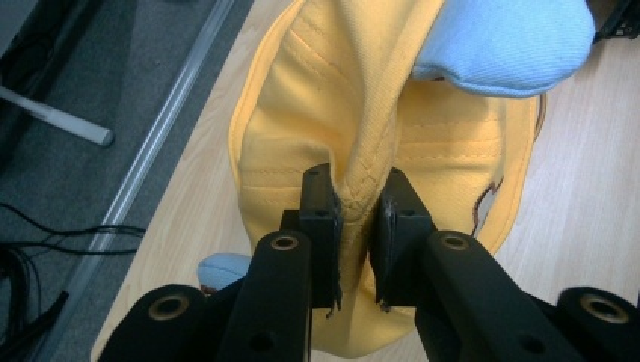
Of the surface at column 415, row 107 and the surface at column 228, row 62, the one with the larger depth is the surface at column 228, row 62.
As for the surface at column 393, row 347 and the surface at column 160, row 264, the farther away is the surface at column 160, row 264.
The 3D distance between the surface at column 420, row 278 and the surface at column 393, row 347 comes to 13.8 inches.
